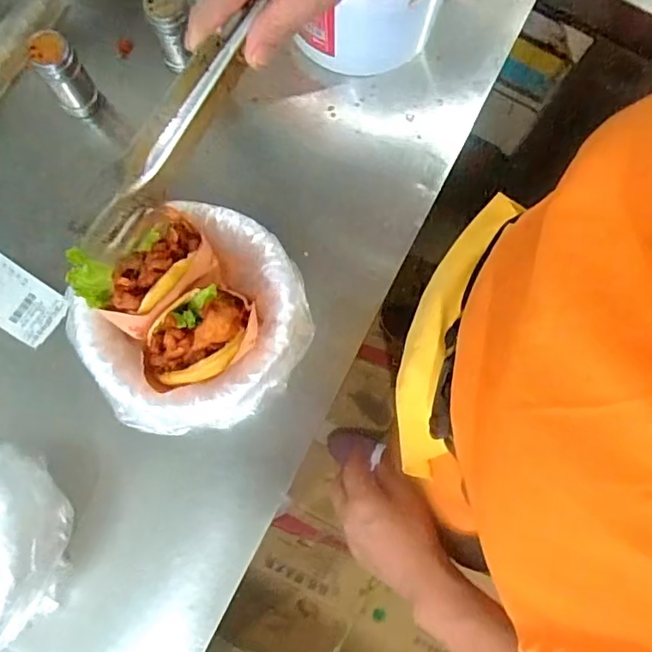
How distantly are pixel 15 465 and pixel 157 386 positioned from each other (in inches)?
4.97

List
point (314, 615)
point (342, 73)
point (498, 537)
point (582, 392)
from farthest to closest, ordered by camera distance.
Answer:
1. point (314, 615)
2. point (342, 73)
3. point (498, 537)
4. point (582, 392)

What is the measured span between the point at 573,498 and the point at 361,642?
1.197 metres

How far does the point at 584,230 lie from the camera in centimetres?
25.0

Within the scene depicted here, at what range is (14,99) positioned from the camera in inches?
23.03

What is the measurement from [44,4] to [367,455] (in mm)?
1009

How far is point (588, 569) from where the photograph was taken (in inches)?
8.38

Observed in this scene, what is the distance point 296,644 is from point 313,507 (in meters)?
0.294

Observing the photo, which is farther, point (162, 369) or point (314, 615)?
point (314, 615)

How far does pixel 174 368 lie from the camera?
0.436 m

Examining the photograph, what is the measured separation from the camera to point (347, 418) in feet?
4.253

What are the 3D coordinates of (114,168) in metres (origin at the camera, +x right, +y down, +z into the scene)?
(-0.245, -0.182, 0.643)

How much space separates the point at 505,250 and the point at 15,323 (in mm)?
441

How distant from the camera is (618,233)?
23.5 centimetres

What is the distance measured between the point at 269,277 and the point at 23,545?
269 mm

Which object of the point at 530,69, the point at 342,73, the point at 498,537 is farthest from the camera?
the point at 530,69

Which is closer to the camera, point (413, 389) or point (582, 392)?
point (582, 392)

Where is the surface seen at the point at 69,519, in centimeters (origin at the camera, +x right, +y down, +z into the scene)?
(-21.2, 16.0, 45.8)

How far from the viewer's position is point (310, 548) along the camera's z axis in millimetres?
1244

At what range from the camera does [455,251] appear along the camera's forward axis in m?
0.446

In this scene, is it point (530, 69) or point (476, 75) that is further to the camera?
point (530, 69)

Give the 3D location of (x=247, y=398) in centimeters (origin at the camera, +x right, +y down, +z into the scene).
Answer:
(-6.2, 5.7, 43.8)

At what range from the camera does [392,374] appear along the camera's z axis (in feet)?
4.352
